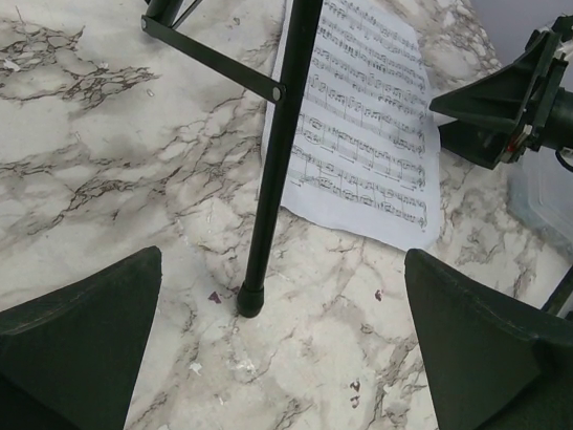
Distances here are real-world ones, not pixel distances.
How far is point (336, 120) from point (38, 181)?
25.8cm

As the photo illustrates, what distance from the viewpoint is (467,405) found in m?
0.094

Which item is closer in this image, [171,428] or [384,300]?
[171,428]

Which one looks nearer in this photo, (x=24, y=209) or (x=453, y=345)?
(x=453, y=345)

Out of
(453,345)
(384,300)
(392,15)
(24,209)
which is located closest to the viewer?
(453,345)

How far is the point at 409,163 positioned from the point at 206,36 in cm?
23.9

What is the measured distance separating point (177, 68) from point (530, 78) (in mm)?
312

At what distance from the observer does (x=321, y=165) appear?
370 millimetres

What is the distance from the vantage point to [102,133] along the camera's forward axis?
10.91 inches

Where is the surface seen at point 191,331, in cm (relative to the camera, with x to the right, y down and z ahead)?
(-6.2, 7.6, 27.2)

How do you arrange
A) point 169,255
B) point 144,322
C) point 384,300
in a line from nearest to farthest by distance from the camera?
point 144,322, point 169,255, point 384,300

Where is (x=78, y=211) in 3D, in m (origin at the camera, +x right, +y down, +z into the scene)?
(-0.129, -0.002, 0.257)

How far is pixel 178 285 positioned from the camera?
27.6 cm

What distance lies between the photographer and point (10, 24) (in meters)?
0.266

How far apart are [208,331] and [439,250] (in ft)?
0.855

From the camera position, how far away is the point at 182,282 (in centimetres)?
27.8

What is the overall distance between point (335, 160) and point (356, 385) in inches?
7.63

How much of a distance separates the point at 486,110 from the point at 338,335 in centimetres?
24.6

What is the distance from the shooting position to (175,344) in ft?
0.869

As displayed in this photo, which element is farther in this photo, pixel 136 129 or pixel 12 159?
pixel 136 129

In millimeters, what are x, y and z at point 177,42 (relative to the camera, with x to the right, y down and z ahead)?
(-68, -108, 258)

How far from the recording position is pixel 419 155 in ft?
1.471

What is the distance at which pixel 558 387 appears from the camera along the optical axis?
0.198 ft
